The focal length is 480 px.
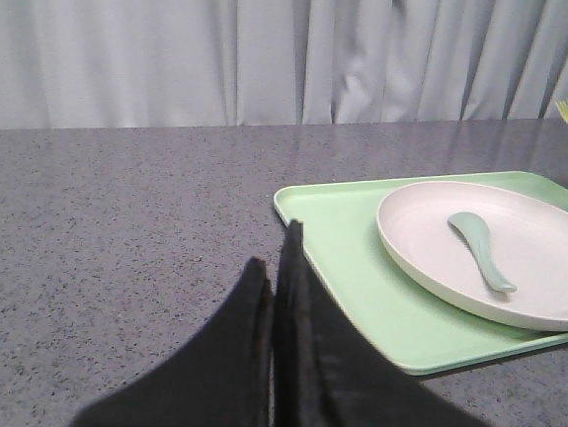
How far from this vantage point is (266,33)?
673 millimetres

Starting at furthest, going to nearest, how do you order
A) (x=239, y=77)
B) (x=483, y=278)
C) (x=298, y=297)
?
1. (x=239, y=77)
2. (x=483, y=278)
3. (x=298, y=297)

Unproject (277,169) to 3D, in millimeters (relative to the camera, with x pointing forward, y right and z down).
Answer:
(609, -9, -56)

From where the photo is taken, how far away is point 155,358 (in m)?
0.329

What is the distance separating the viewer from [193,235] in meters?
0.460

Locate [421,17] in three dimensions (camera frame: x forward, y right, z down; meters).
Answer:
(0.746, 0.215, -0.307)

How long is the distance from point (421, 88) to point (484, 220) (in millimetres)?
391

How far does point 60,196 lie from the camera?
1.649 ft

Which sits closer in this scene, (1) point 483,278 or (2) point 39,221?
(1) point 483,278

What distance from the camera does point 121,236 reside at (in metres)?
0.448

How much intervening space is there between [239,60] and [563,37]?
1.926 ft

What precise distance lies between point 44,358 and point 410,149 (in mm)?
554

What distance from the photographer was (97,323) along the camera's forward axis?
35.1 cm

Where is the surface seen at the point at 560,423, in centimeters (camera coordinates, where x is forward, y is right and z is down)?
(31.3, 17.3, 13.1)

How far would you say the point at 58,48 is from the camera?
0.614m

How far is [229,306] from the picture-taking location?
0.091m

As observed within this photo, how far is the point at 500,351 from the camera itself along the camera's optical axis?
0.347 meters

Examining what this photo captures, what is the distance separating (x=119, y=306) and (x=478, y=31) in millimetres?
724

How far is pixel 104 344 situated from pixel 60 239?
0.143m

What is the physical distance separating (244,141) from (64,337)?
40.3cm

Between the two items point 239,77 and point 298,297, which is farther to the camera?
point 239,77

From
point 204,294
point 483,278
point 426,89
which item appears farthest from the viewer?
point 426,89
